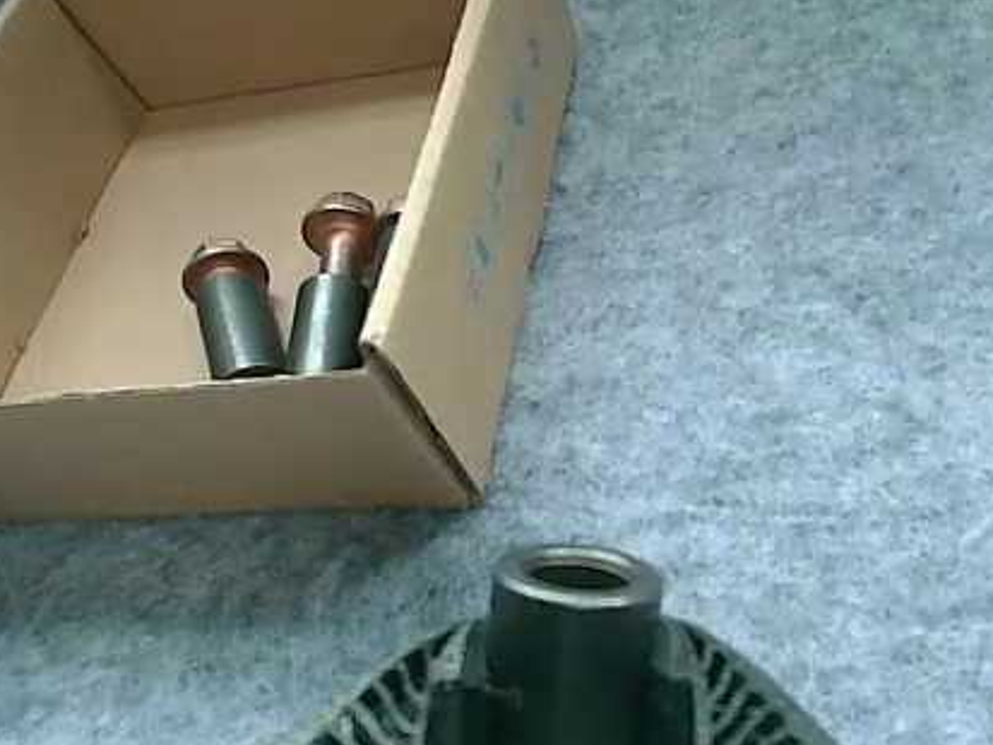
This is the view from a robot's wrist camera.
With the copper bolt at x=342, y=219 as the goal, is the required motion of the cardboard box at x=164, y=94 to the left or to the right in the image?
A) right
B) left
Answer: A
The copper bolt remains still. In the picture, must the cardboard box at x=164, y=94 travel down or up to get to it?
A) up
B) down
Answer: B
is the copper bolt less than 3.8 cm across
A) Yes
B) No
Answer: A
